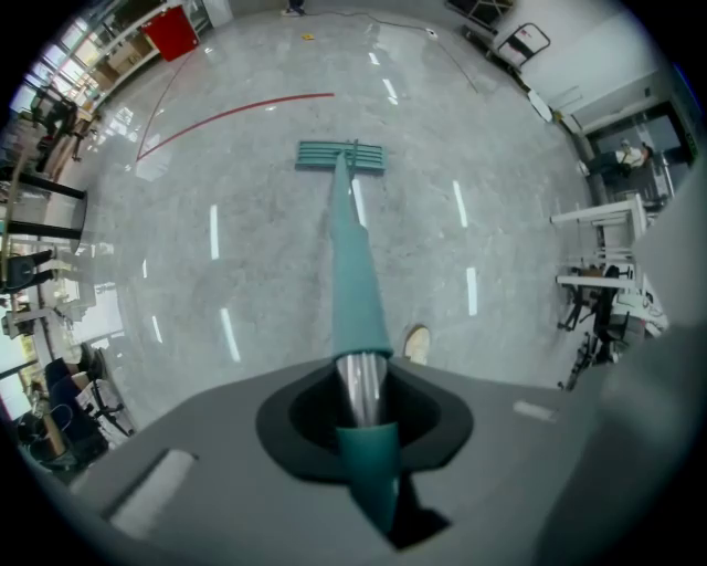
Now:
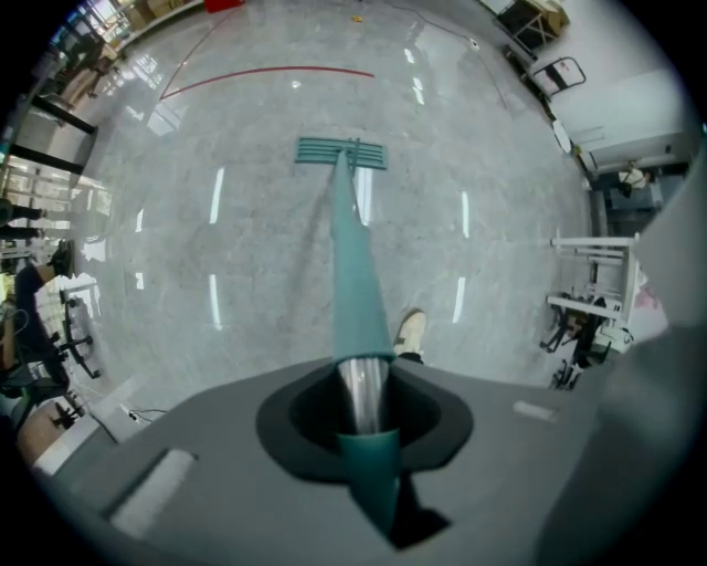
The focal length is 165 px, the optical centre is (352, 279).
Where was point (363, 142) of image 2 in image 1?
[333, 169]
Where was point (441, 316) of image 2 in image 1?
[446, 325]
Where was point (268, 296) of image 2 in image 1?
[273, 338]
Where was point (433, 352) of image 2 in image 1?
[442, 362]
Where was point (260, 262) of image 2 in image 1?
[258, 308]
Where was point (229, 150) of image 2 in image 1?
[209, 205]
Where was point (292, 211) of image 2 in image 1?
[278, 255]
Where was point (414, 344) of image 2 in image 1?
[420, 360]
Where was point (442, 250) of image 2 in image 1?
[435, 261]
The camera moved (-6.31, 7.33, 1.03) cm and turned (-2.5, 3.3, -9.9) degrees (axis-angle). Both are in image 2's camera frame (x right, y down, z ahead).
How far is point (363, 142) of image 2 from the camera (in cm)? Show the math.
Match in image 1: (333, 169)
Lens distortion: too large to triangulate
Depth ≈ 50.0 cm
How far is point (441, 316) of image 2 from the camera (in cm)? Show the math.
Match in image 1: (446, 325)
Lens distortion: too large to triangulate
Depth ≈ 66.1 cm
